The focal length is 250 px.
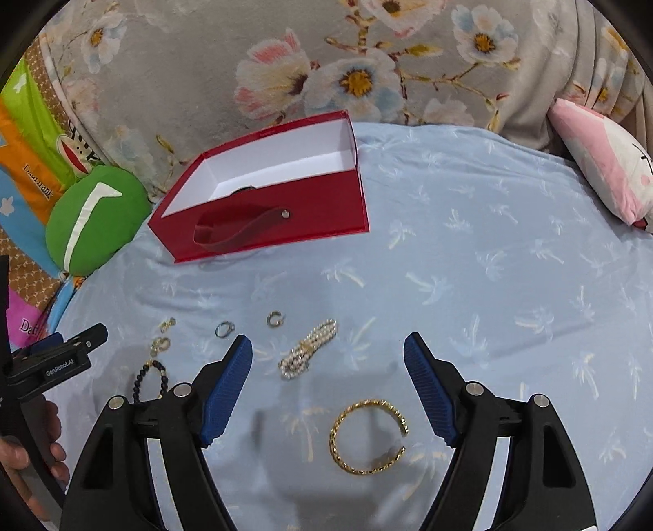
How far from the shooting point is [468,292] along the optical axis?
0.748 feet

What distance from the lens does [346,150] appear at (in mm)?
472

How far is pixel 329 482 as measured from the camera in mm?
137

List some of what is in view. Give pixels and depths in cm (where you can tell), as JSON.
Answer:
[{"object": "pearl bracelet", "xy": [310, 346]}, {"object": "open red box", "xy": [269, 216], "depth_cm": 30.3}, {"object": "gold twisted bangle", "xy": [367, 437]}, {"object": "grey flowered blanket", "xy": [286, 48]}, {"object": "pale blue sheet", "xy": [469, 286], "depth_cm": 23.3}]

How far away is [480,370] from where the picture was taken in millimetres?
171

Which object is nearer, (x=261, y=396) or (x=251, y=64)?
(x=261, y=396)

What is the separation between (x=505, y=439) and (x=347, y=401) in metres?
0.134

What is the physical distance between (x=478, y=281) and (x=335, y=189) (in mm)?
188

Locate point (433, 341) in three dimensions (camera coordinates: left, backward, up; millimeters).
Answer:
(-91, -202, -58)

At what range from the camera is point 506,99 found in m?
0.360

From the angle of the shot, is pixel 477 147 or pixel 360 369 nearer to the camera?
pixel 360 369

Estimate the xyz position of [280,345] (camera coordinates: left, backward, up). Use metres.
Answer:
(0.045, -0.232, -0.067)

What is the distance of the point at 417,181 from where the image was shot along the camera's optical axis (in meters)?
0.391

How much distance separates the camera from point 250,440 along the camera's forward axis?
169mm

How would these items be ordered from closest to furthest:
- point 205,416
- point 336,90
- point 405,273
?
point 205,416 → point 405,273 → point 336,90

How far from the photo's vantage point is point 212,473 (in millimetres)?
147

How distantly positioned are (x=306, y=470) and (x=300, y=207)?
27.4 centimetres

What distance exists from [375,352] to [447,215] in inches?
8.79
